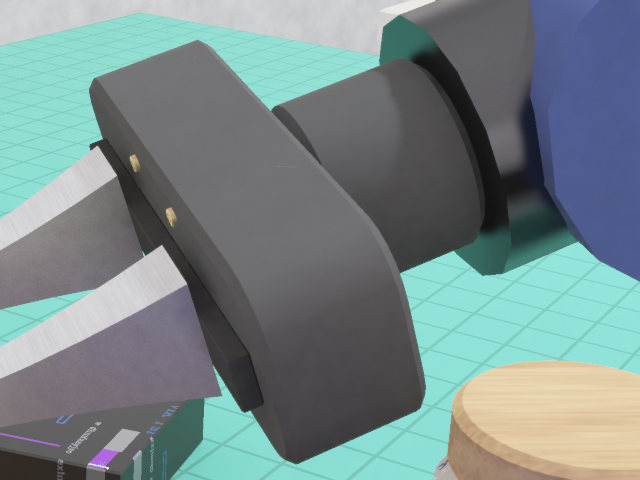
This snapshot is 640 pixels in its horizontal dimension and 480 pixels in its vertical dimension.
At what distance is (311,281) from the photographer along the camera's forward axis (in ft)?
1.136

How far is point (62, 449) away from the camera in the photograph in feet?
1.785

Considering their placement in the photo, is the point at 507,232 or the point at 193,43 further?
the point at 193,43

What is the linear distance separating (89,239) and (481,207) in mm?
111

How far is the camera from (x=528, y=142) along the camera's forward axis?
1.299 feet

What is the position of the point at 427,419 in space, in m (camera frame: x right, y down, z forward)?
(0.047, 0.078, 0.650)

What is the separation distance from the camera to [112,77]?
17.57 inches

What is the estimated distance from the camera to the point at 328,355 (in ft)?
1.148

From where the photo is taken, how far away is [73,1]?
10.460 feet

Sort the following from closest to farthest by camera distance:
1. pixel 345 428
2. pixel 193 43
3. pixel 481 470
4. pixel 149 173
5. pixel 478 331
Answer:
pixel 481 470 → pixel 345 428 → pixel 149 173 → pixel 193 43 → pixel 478 331

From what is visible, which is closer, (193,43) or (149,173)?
(149,173)

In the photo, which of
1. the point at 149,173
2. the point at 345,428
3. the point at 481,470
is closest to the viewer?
the point at 481,470

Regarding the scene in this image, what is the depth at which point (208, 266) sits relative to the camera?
0.365 metres

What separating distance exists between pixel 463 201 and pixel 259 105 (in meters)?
0.062

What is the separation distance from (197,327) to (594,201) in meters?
0.110

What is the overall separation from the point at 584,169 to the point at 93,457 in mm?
233

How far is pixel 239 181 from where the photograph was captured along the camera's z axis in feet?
1.249

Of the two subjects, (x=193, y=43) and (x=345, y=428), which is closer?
(x=345, y=428)

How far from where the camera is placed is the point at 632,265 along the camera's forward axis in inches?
15.89

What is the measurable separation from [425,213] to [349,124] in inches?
1.24

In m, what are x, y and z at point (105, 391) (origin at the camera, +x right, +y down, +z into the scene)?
(-0.054, 0.038, 0.379)

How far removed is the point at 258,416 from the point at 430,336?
0.360 metres

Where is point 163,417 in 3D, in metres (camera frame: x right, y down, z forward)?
(-0.060, 0.068, 0.573)
